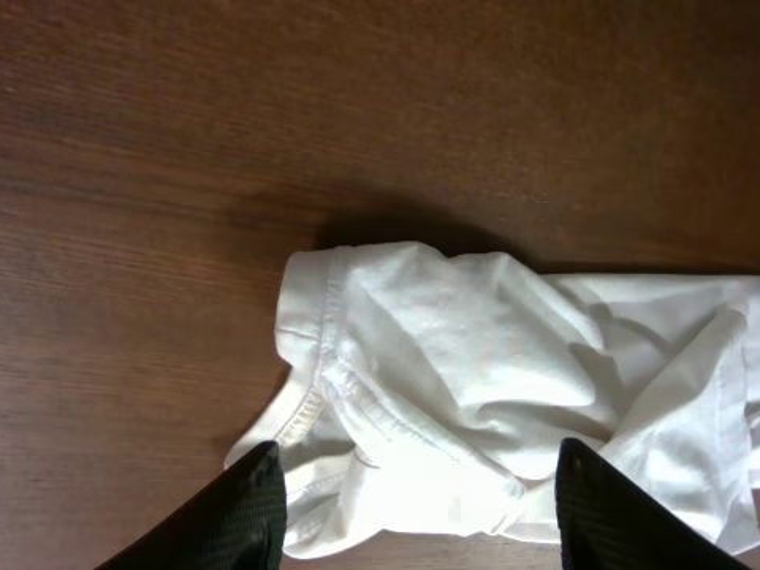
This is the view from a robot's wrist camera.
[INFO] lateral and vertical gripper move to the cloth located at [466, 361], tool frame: 18 mm to the right / 51 mm down.
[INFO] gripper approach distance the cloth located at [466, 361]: 109 mm.
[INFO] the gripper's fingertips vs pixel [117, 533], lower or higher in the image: Higher.
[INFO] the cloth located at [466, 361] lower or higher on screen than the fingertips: Higher.
